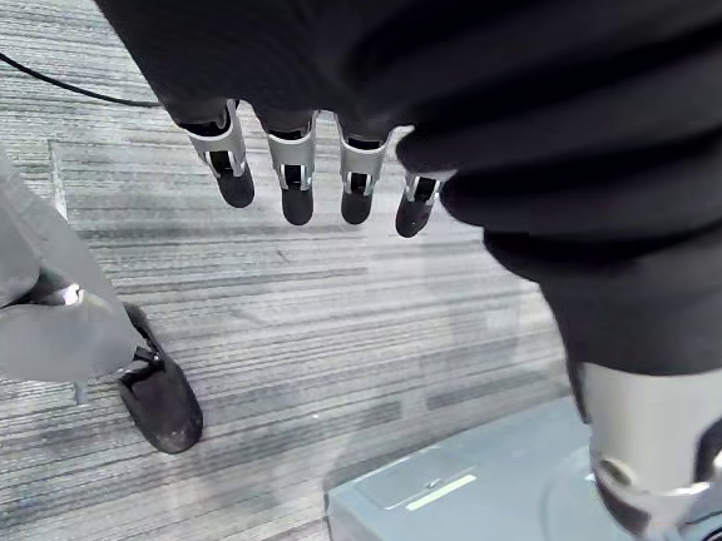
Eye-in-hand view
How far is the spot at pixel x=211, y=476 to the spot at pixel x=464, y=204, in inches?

The segment joining the spot at pixel x=211, y=476 and the spot at pixel x=464, y=204 has a length of 20.9 in.

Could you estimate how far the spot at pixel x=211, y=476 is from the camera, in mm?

The camera is separated from the spot at pixel x=211, y=476 by 478 mm.

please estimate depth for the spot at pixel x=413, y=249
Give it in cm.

The range from the camera to the spot at pixel x=413, y=249 is 64.0 cm.

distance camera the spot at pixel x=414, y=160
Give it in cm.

The spot at pixel x=414, y=160 appears at a camera distance of 7.0 cm.

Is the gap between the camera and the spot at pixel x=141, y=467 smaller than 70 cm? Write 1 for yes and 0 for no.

1

